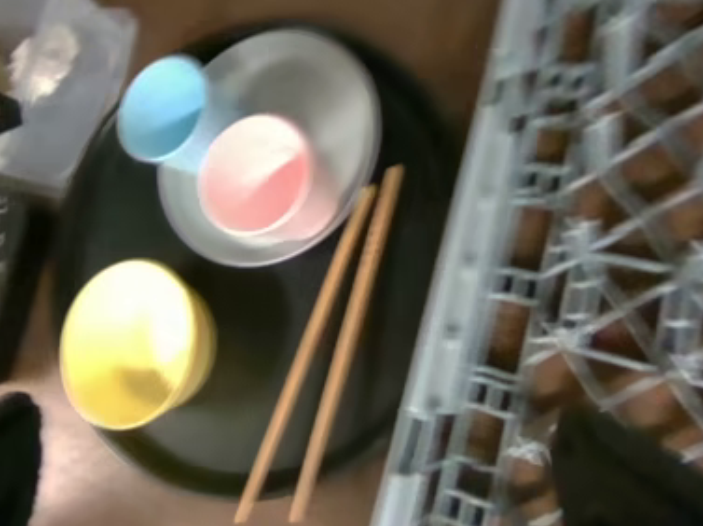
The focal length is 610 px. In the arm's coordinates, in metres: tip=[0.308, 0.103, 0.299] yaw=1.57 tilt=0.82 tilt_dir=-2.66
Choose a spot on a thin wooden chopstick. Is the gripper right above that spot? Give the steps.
Thin wooden chopstick: at (379, 230)
Spot straight below the gripper: (521, 388)
Offset right in the image ≈ -0.083 m
Offset up in the image ≈ 0.103 m
Image right, in the arm's axes = (cos(yaw), sin(yaw)) = (cos(1.57), sin(1.57)) = (0.001, 1.000)
Image up, in the arm's axes = (-sin(yaw), cos(yaw)) = (-1.000, 0.001)
Move = offset right * image right + offset up * image up = -0.083 * (0.001, 1.000) + 0.103 * (-1.000, 0.001) = (-0.103, -0.083) m
Goal = tip + move = (0.308, 0.103) + (-0.103, -0.083) = (0.205, 0.020) m
Length of the move = sqrt((-0.103)^2 + (-0.083)^2) = 0.132 m
Lined up (within 0.02 m)? 0.132 >= 0.02, so no
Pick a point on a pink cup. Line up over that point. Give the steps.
Pink cup: at (267, 194)
Spot straight below the gripper: (521, 388)
Offset right in the image ≈ -0.139 m
Offset up in the image ≈ 0.120 m
Image right, in the arm's axes = (cos(yaw), sin(yaw)) = (cos(1.57), sin(1.57)) = (0.001, 1.000)
Image up, in the arm's axes = (-sin(yaw), cos(yaw)) = (-1.000, 0.001)
Move = offset right * image right + offset up * image up = -0.139 * (0.001, 1.000) + 0.120 * (-1.000, 0.001) = (-0.120, -0.139) m
Goal = tip + move = (0.308, 0.103) + (-0.120, -0.139) = (0.188, -0.036) m
Length of the move = sqrt((-0.120)^2 + (-0.139)^2) = 0.184 m
Lined up already (within 0.02 m)? 0.184 >= 0.02, so no
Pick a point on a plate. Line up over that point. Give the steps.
Plate: at (284, 73)
Spot straight below the gripper: (521, 388)
Offset right in the image ≈ -0.159 m
Offset up in the image ≈ 0.241 m
Image right, in the arm's axes = (cos(yaw), sin(yaw)) = (cos(1.57), sin(1.57)) = (0.001, 1.000)
Image up, in the arm's axes = (-sin(yaw), cos(yaw)) = (-1.000, 0.001)
Move = offset right * image right + offset up * image up = -0.159 * (0.001, 1.000) + 0.241 * (-1.000, 0.001) = (-0.241, -0.159) m
Goal = tip + move = (0.308, 0.103) + (-0.241, -0.159) = (0.067, -0.056) m
Length of the move = sqrt((-0.241)^2 + (-0.159)^2) = 0.289 m
Lined up already (within 0.02 m)? 0.289 >= 0.02, so no
